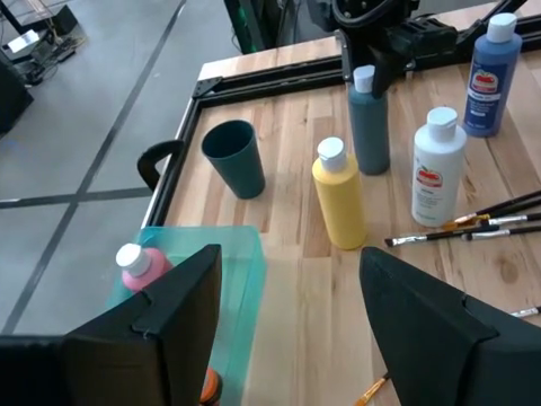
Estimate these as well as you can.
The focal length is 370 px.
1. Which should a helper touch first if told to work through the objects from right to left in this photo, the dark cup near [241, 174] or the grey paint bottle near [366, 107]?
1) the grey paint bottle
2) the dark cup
1
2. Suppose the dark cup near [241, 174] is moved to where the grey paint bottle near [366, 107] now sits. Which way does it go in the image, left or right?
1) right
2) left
1
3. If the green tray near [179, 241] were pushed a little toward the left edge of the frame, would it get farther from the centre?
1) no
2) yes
2
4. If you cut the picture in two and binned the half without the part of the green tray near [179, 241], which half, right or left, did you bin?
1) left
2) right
2
